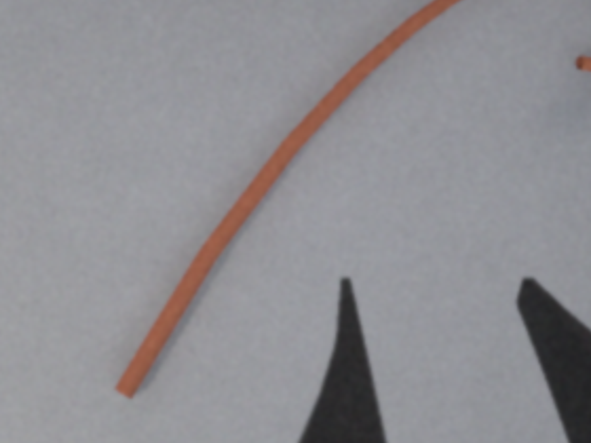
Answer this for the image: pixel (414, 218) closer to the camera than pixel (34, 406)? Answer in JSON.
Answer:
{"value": false}
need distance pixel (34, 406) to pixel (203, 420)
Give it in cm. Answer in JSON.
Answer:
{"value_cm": 5.6}
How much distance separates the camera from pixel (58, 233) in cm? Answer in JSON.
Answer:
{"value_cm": 18.2}
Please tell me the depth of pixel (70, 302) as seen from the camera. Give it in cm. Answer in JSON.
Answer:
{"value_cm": 17.7}
